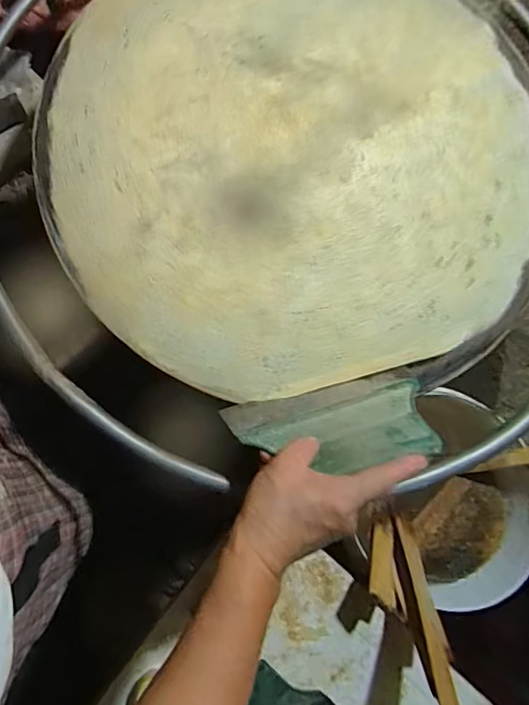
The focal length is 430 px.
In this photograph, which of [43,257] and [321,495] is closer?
[321,495]

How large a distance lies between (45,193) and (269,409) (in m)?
0.353

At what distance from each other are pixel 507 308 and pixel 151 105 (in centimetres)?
48.1

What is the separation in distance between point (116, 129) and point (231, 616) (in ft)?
1.588

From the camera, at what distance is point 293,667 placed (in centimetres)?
68.7

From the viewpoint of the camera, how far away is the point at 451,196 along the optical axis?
1.825ft

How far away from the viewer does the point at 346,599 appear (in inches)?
28.06

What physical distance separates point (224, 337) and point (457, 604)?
52.2cm

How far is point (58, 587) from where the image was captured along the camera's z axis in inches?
26.02

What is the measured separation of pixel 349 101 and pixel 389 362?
321 mm

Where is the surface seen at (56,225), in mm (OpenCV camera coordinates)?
(-241, -151, 445)

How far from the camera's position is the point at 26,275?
3.656 ft

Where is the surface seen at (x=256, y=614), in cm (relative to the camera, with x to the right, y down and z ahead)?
(-1.4, 17.6, 35.9)

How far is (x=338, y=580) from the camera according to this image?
706 mm

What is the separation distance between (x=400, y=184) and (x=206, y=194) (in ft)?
0.785

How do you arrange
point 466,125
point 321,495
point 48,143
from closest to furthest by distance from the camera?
point 321,495, point 48,143, point 466,125

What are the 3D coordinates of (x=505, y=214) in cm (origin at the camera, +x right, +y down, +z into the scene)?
(28.1, -18.1, 57.2)

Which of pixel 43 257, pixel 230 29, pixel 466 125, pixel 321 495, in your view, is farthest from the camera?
pixel 43 257

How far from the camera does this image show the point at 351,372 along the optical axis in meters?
0.520

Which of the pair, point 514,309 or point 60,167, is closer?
point 60,167

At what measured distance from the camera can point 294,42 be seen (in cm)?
50.8

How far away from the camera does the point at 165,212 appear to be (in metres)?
0.469

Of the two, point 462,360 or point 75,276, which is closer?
point 75,276
